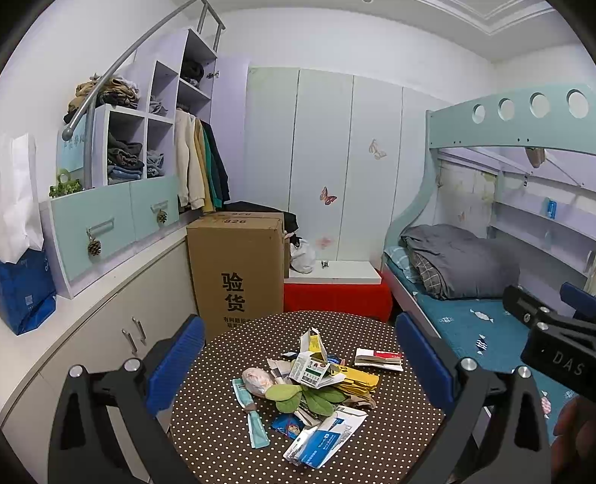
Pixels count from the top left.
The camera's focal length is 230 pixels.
Operator: Is the blue-white box at pixel [327, 437] farther from the camera than the crumpled wad at pixel [257, 380], or is it the other way around?
[1] the blue-white box
[2] the crumpled wad
Robot: 2
Operator: camera to the red-white packet at pixel [378, 360] distance pls
[1] 229 mm
[2] 402 mm
[3] 707 mm
[4] 130 mm
Robot: 2
Operator: Let me know the depth of the spot at pixel [247, 279].
[1] 3804 mm
[2] 1067 mm
[3] 565 mm
[4] 2014 mm
Robot: 2
